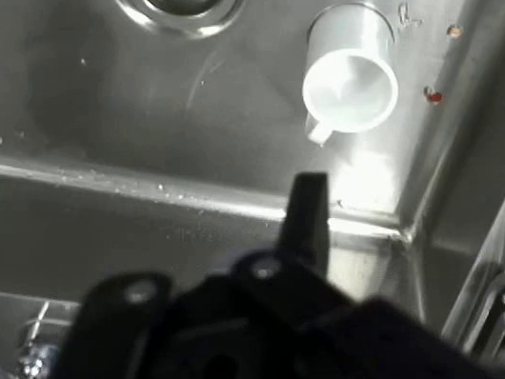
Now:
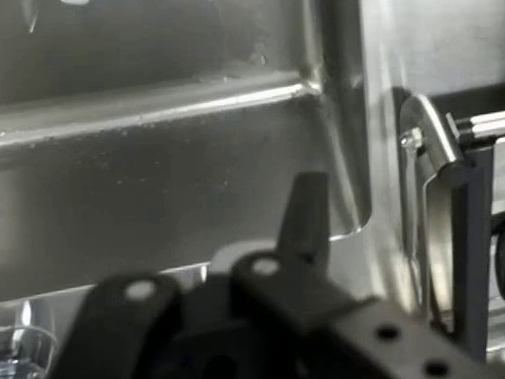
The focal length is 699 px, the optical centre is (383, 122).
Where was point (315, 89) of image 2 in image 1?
[408, 238]
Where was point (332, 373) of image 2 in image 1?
on the gripper
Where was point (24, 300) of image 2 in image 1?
hidden
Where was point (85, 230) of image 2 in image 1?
hidden
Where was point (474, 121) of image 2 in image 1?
out of view
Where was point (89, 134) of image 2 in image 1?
[247, 215]
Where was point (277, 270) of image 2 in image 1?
on the gripper
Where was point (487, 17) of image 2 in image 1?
out of view
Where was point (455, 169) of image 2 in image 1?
out of view
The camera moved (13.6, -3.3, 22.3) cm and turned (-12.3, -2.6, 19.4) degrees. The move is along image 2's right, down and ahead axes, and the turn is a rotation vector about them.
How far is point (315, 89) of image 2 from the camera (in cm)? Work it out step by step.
Same point in image 1: (408, 238)
Lens distortion: small
Corrected for the turn = (408, 238) rotated by (12.3, 2.6, -19.4) degrees = (451, 70)
Shift in x = 451 − 315 = 136 px
Pixels from centre = 451 − 383 = 68 px
Depth = (focal length × move right − pixels from centre × move ahead) / shift = (699 × 13.6 − 68 × 22.3) / 136 = (9506.4 − 1516.4) / 136 = 7990 / 136 = 58.8 cm
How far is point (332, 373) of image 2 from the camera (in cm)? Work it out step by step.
Same point in image 1: it moves with the camera, so can't triangulate
Depth ≈ 9.2 cm
